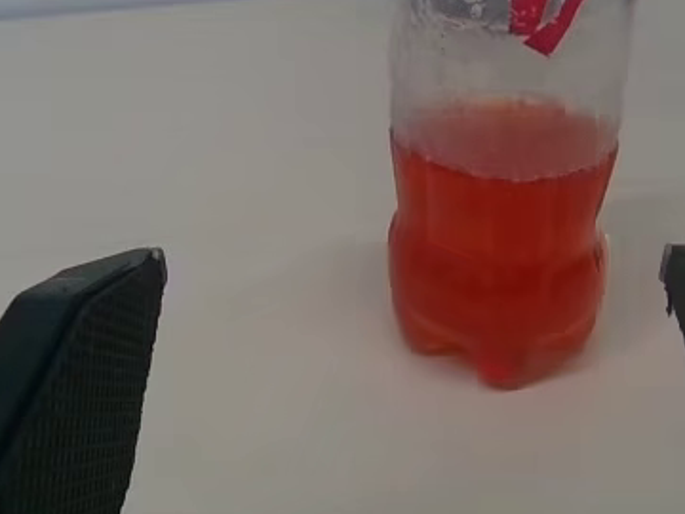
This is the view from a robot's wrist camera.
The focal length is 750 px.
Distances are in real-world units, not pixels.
Let me check the distance from the spot at pixel (478, 349) to the spot at pixel (404, 263). Best guess: 3.2 cm.
What's the camera's distance to the red drink at (501, 237)? 19.5 cm from the camera.
distance camera the spot at pixel (42, 256) Estimated at 28.8 cm.
Which is closer: the spot at pixel (465, 324), the spot at pixel (349, 267)? It's the spot at pixel (465, 324).
